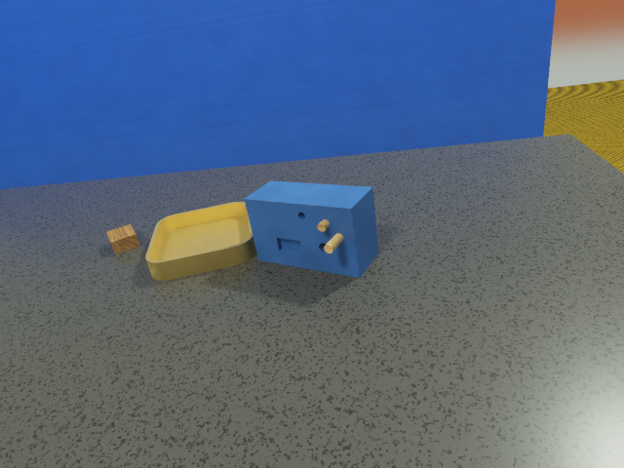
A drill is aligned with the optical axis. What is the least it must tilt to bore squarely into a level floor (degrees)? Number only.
63
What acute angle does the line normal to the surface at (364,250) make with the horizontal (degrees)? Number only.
0
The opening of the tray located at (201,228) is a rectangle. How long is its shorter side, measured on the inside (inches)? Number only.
4
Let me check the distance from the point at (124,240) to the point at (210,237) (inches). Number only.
4
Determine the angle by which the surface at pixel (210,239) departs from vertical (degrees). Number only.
90
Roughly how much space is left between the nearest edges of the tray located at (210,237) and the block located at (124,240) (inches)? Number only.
1
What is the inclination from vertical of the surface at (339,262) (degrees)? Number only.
0
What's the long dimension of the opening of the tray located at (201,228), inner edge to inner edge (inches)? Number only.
5
